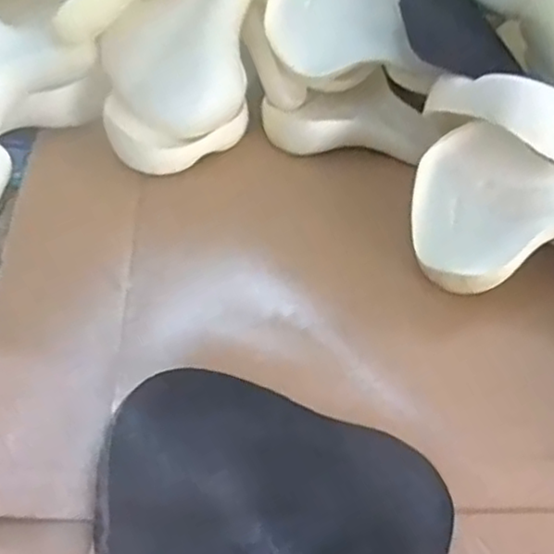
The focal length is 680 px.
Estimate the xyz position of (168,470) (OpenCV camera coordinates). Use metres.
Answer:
(-0.102, 0.182, 0.621)

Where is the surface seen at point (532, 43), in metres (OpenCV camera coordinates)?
(0.308, -0.272, 0.879)

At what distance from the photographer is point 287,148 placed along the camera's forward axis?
945 mm

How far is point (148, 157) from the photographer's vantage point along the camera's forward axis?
0.92 meters

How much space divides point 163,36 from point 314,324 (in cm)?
38.3

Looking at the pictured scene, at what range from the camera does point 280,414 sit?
66.6cm

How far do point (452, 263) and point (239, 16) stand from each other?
39.9cm

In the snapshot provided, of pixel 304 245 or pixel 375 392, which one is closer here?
pixel 375 392

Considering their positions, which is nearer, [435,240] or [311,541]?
[311,541]

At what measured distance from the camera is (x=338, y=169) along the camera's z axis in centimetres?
92.9

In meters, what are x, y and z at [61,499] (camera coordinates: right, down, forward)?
(-0.206, 0.214, 0.631)

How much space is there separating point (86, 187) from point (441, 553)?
631 millimetres

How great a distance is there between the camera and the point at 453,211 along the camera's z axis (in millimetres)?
799

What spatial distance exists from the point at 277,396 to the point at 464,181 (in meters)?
0.33

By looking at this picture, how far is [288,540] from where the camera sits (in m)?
0.58

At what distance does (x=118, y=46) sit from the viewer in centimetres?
88.2

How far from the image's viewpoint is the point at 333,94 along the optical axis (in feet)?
3.21

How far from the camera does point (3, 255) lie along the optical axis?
33.55 inches

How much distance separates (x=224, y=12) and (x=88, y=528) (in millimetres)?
615

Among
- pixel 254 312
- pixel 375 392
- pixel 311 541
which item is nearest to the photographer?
pixel 311 541

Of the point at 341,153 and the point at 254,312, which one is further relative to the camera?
the point at 341,153

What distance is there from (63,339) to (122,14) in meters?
0.40

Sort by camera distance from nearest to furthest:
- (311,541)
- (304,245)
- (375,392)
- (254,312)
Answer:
(311,541) < (375,392) < (254,312) < (304,245)
